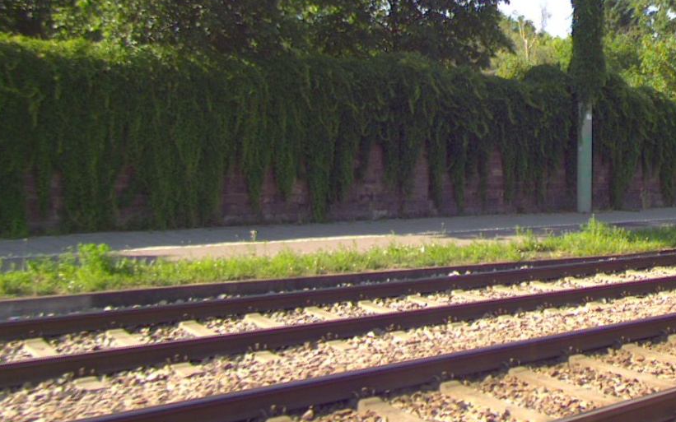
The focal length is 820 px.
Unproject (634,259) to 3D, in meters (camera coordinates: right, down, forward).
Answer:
(4.27, 0.68, 11.37)

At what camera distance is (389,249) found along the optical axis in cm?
1134

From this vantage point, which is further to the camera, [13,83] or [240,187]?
[240,187]

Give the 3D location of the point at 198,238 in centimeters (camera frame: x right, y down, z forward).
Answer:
(-212, 40, 1314)

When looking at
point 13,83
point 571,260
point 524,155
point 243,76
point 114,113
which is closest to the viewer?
point 571,260

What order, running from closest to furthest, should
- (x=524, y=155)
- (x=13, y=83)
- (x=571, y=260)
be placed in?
(x=571, y=260) → (x=13, y=83) → (x=524, y=155)

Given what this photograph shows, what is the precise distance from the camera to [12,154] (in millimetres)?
13073

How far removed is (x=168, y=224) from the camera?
14.5 m

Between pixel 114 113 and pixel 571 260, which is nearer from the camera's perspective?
pixel 571 260

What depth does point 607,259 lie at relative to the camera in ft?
39.3

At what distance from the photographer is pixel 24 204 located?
522 inches

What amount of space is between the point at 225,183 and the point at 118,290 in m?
6.92

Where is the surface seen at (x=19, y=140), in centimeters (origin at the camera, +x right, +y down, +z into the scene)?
(-473, -106, 1313)

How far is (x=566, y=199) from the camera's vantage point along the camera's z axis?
20128 millimetres

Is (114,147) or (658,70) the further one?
(658,70)

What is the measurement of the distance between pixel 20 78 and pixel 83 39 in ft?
7.93

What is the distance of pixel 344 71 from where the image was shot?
16.2m

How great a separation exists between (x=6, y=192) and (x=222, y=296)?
18.8 feet

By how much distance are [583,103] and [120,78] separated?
11.2 meters

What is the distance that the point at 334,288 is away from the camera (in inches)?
345

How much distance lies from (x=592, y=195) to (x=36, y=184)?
41.3 ft

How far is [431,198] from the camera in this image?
17802 millimetres

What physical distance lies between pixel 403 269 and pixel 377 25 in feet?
51.1
